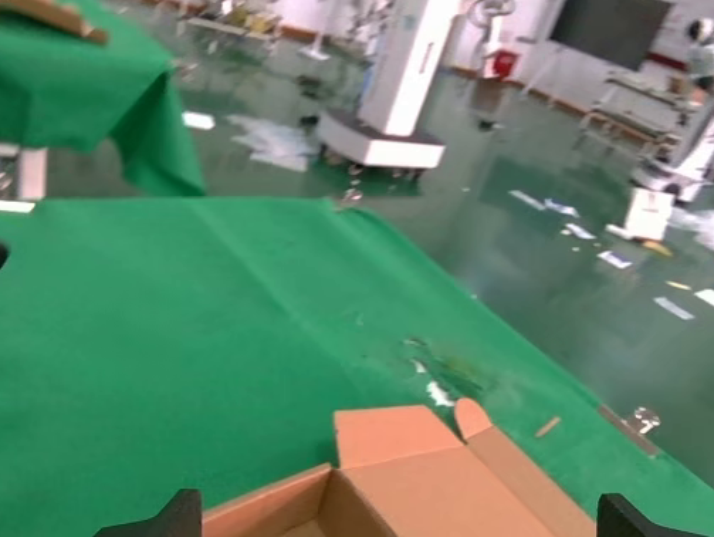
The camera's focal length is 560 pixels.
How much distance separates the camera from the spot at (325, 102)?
Approximately 4.152 m
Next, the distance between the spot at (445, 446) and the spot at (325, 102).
Approximately 3.936 m
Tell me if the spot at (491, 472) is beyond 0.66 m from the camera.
No
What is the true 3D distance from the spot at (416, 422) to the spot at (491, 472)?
Approximately 0.081 m
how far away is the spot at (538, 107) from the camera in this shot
Approximately 6.093 m
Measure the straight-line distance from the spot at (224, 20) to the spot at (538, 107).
Approximately 3.413 m
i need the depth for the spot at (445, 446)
Approximately 0.482 m
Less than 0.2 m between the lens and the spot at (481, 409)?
No
